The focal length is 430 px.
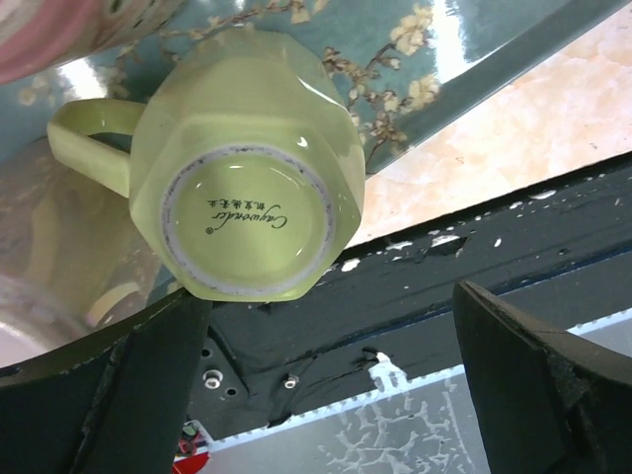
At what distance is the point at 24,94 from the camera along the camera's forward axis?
0.657ft

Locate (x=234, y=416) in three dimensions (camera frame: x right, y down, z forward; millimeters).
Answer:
(-60, 133, 317)

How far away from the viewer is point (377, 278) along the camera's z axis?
0.895 ft

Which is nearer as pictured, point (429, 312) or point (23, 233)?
point (23, 233)

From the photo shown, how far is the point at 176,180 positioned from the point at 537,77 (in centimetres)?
21.1

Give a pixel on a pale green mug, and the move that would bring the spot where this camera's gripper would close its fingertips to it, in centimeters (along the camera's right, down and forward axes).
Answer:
(251,178), offset (-1.8, -3.1, -6.2)

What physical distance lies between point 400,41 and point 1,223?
178mm

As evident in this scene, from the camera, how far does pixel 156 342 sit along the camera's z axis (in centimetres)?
10.5

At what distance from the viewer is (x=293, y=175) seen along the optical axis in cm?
8.8

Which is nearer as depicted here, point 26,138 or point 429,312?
point 26,138

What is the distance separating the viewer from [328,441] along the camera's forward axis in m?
0.341

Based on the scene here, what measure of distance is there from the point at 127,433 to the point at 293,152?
68mm

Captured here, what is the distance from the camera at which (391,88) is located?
21.2 centimetres

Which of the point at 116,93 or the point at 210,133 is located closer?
the point at 210,133

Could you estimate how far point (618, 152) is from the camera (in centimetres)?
24.6

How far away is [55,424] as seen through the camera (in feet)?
0.220

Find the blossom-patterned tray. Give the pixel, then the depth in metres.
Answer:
[379,59], 0.205 metres

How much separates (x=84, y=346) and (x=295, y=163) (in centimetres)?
5.8

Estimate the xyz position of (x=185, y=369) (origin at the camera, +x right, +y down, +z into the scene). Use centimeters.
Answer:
(-3.8, 3.9, 12.5)
